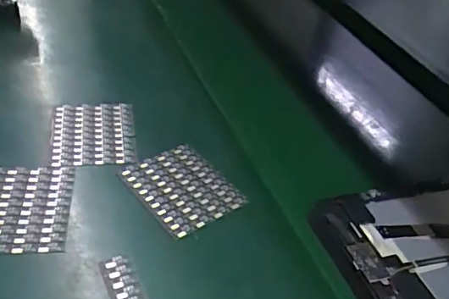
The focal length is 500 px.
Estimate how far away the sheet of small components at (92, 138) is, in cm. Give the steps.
Opposite edges: (50, 134), (135, 134)
Real span ≈ 9.0 cm
Span in the image = 135 − 50 = 85 px
Depth = focal length × real span ÷ span in the image = 500 × 9.0 ÷ 85 = 52.9 cm
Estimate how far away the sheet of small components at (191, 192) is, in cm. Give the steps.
Opposite edges: (119, 174), (247, 203)
Real span ≈ 12.5 cm
Span in the image = √((247 − 119)² + (203 − 174)²) = 131 px
Depth = focal length × real span ÷ span in the image = 500 × 12.5 ÷ 131 = 47.7 cm
